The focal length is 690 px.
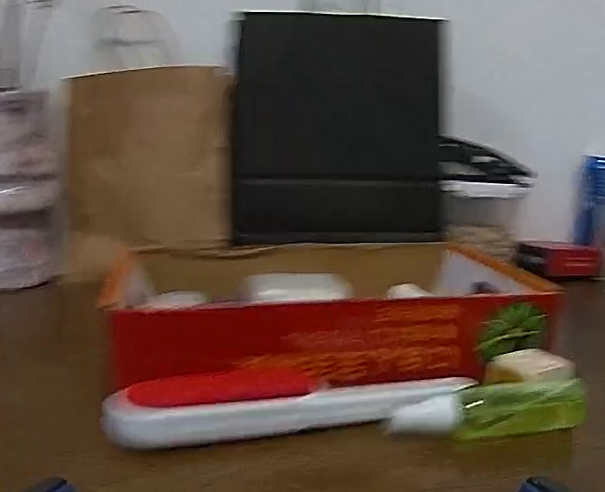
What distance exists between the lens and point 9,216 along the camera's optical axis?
76.9cm

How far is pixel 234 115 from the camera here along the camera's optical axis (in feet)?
2.59

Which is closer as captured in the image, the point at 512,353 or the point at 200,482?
the point at 200,482

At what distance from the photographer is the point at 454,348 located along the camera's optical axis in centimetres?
47.9

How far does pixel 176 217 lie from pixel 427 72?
0.35 metres

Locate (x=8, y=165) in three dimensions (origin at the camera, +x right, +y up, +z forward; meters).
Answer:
(-0.342, 0.100, 0.750)

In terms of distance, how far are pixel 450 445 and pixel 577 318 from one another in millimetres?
360

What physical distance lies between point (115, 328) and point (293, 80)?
447 mm

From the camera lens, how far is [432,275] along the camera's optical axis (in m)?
0.71

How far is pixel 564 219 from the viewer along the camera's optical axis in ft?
3.17

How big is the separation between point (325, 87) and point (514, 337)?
417mm

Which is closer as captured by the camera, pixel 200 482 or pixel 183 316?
pixel 200 482

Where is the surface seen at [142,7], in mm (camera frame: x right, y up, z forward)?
(-209, 317, 852)

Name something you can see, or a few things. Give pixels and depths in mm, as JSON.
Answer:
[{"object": "small beige block", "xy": [529, 368], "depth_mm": 441}, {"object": "green spray bottle", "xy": [515, 414], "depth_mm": 403}, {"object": "red open cardboard box", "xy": [331, 336], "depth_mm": 460}]

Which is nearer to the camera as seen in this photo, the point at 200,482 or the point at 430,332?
the point at 200,482

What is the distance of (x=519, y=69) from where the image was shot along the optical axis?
922 mm

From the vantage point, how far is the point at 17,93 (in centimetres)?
74.2

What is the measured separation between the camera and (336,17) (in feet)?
2.57
